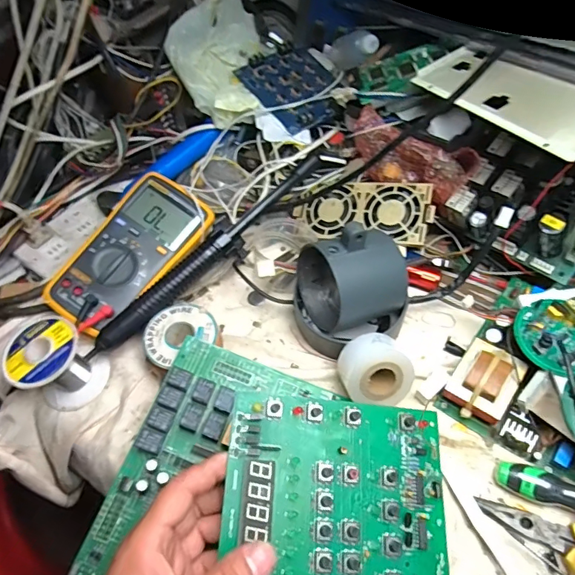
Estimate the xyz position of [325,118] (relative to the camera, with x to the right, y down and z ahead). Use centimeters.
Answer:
(4.6, -20.1, 54.6)

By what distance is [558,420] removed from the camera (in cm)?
36.3

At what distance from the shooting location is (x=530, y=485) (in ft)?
1.141

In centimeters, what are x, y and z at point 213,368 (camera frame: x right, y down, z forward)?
(-6.4, 7.1, 40.0)

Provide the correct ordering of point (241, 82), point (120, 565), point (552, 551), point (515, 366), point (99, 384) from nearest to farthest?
point (120, 565) → point (552, 551) → point (515, 366) → point (99, 384) → point (241, 82)

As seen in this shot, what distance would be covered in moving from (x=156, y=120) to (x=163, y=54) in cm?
8.0

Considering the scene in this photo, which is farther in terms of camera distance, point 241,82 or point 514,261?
point 241,82

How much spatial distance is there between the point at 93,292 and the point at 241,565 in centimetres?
29.7

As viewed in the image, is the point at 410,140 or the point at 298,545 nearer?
the point at 298,545

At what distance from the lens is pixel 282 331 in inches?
18.21

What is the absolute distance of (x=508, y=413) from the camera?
0.377 metres

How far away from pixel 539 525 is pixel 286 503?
19.4 cm

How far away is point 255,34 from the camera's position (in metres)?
0.586

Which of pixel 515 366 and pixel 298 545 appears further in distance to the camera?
pixel 515 366

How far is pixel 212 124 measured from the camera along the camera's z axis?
56.5cm

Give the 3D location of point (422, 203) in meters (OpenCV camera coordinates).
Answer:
(0.134, -0.083, 0.455)

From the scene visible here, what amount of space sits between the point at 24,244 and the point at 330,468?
0.431 meters

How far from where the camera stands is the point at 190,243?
48.5 cm

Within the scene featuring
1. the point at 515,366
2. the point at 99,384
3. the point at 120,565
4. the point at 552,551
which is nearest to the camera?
the point at 120,565

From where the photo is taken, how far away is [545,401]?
369mm

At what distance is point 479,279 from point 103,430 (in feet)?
1.311

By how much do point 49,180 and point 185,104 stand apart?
0.203 meters

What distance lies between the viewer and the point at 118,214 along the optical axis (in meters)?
0.480
